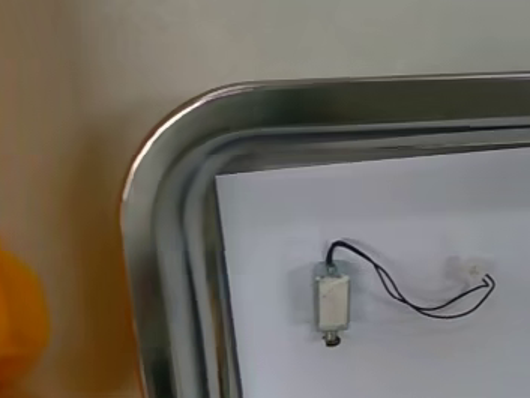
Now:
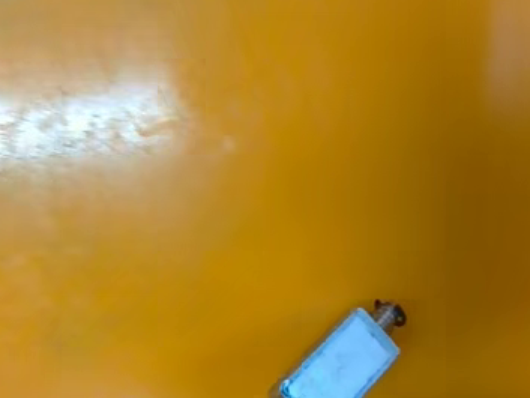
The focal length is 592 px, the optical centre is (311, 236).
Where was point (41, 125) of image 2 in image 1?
out of view
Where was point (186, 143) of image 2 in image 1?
out of view
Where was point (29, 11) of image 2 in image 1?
out of view
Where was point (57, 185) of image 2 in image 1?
out of view
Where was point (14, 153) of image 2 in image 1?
out of view
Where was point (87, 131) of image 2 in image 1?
out of view
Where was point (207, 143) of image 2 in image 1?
out of view
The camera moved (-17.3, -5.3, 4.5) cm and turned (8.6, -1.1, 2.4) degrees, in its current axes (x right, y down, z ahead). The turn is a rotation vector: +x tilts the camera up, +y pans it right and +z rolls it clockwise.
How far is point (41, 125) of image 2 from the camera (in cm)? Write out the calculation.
In image 1: out of view, so can't triangulate
Depth ≈ 10.6 cm
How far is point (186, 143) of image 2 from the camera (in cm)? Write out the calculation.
In image 1: out of view, so can't triangulate
Depth ≈ 10.9 cm
